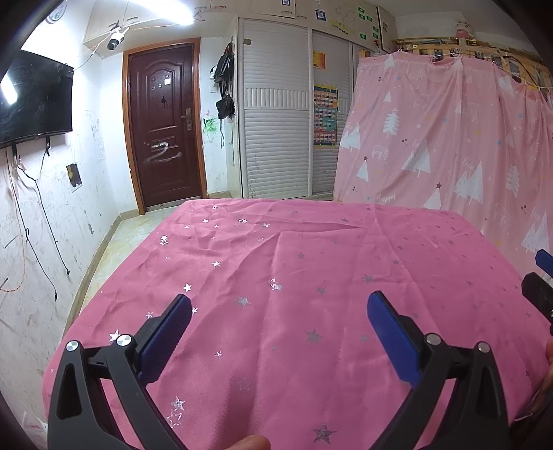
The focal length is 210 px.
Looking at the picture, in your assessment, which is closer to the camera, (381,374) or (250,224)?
(381,374)

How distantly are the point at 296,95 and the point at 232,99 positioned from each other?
617mm

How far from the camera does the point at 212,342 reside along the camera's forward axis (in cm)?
13.5

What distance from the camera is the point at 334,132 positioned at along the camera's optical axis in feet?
6.909

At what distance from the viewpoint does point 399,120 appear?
3.530 feet

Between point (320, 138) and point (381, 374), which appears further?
point (320, 138)

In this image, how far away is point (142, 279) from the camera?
0.189m

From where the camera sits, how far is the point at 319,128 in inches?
79.30

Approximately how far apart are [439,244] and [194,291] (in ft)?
1.060

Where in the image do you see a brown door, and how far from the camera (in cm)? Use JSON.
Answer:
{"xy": [162, 121], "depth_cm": 188.2}

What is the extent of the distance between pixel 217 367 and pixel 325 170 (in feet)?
7.807

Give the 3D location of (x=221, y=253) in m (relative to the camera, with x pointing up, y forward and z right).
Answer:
(-0.020, 0.235, -0.064)

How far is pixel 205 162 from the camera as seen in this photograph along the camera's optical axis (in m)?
2.274

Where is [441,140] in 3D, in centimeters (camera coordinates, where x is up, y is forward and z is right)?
(54.6, 85.6, 94.0)

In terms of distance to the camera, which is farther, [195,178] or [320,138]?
[195,178]

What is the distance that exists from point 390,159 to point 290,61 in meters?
1.343

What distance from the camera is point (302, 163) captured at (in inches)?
82.82

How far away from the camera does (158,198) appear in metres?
2.262
